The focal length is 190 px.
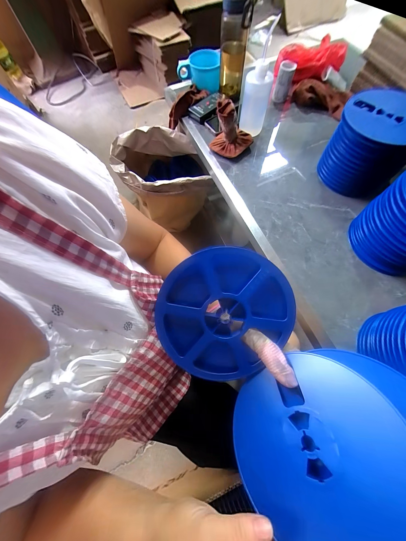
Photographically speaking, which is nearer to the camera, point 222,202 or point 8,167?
point 8,167

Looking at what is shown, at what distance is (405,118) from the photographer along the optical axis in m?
0.395

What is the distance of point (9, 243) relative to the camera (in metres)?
0.144

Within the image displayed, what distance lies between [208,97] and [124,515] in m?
0.949

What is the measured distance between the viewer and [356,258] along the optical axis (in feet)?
1.496

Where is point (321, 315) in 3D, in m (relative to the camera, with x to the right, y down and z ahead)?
(0.255, 0.096, 0.418)

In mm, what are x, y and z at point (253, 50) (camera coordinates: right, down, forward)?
(467, -2023, 1789)

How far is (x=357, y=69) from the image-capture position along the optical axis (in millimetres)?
583

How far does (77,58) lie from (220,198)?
2.110m

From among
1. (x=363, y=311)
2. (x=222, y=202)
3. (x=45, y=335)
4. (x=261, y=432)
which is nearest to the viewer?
(x=45, y=335)

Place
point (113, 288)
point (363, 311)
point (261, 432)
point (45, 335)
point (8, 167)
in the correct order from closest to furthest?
point (8, 167) → point (45, 335) → point (113, 288) → point (261, 432) → point (363, 311)

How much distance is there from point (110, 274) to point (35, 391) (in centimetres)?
12.0

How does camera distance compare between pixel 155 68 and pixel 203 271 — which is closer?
pixel 203 271

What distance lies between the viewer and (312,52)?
61.4 cm

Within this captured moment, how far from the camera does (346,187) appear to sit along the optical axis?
51.4 cm

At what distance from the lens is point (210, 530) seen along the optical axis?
0.551 feet

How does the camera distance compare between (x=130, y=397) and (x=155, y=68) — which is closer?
(x=130, y=397)

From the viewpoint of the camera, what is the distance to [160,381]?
284 millimetres

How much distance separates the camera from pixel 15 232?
149 mm

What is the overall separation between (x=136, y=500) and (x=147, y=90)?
210.4cm

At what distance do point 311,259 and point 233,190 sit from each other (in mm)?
383

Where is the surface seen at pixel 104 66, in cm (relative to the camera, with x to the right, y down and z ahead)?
(-86.5, -179.0, 170.8)

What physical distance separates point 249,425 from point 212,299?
6.59 inches
